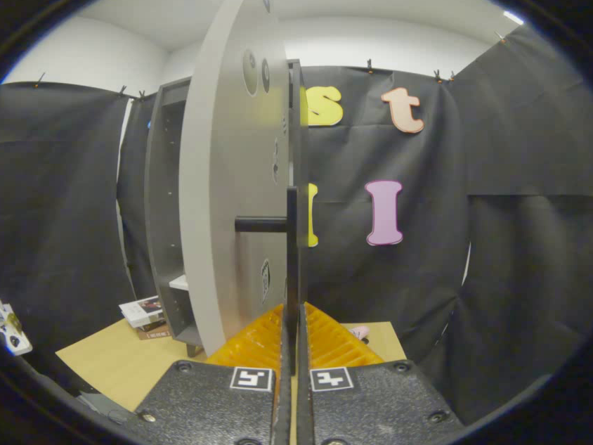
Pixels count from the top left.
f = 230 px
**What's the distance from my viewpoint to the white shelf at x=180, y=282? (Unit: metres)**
0.533 m

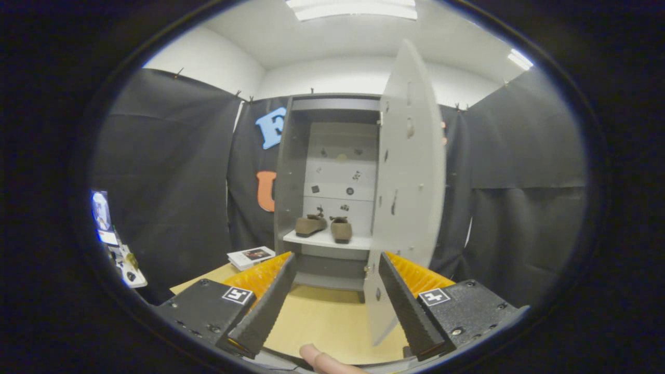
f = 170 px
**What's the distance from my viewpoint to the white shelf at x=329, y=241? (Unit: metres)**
0.588 m

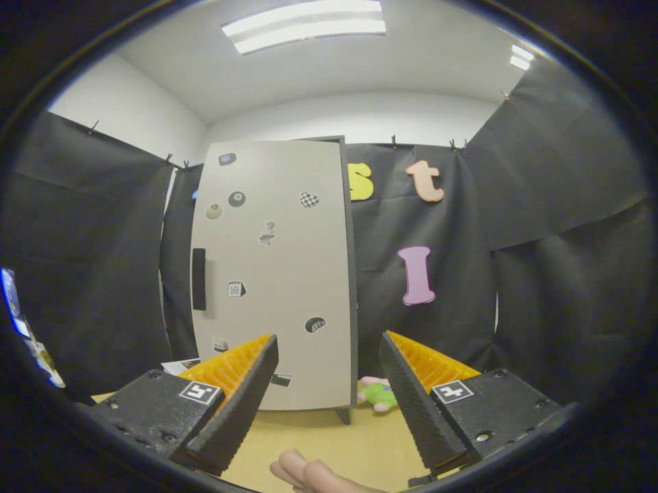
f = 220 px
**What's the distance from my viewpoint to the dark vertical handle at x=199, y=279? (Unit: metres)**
0.405 m

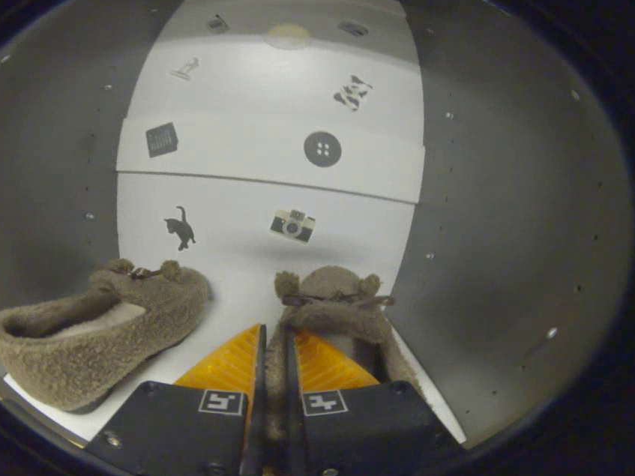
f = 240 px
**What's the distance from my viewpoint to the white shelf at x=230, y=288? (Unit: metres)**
0.258 m

